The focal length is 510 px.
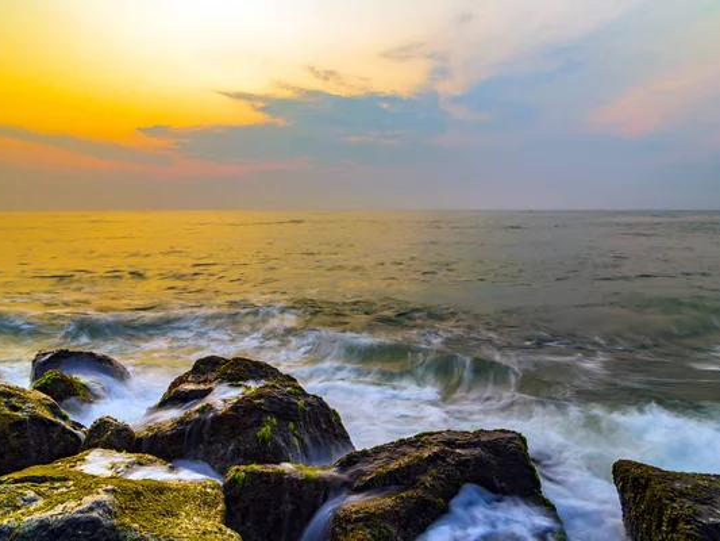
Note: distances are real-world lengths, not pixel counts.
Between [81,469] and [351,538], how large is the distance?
94.2 inches

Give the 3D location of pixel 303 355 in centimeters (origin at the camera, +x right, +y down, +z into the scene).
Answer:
(-152, 225, 1352)

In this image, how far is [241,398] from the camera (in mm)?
5885

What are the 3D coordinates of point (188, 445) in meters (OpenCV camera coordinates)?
(-1.91, 1.95, 5.61)

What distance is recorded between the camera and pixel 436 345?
13688mm

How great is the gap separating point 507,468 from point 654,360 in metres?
9.39

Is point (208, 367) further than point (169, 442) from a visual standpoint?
Yes

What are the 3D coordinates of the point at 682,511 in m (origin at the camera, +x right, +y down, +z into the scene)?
(2.45, 1.83, 3.94)

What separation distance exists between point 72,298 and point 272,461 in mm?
18141

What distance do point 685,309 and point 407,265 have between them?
48.9 ft

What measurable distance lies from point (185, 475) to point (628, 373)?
1031 centimetres

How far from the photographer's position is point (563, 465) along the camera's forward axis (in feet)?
24.0

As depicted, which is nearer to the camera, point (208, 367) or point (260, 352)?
point (208, 367)

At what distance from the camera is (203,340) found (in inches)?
587

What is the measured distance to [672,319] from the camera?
16.3 m

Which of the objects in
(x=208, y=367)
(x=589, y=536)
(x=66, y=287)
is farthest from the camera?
(x=66, y=287)

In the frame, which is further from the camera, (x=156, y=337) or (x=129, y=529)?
(x=156, y=337)

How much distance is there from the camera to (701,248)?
3915 cm

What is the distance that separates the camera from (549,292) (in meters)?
21.1

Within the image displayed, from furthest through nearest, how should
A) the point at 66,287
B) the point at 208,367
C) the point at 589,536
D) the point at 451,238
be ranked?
1. the point at 451,238
2. the point at 66,287
3. the point at 208,367
4. the point at 589,536

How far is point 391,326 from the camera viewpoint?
15.8m

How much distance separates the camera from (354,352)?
1337cm

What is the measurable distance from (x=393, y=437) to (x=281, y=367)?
15.6ft
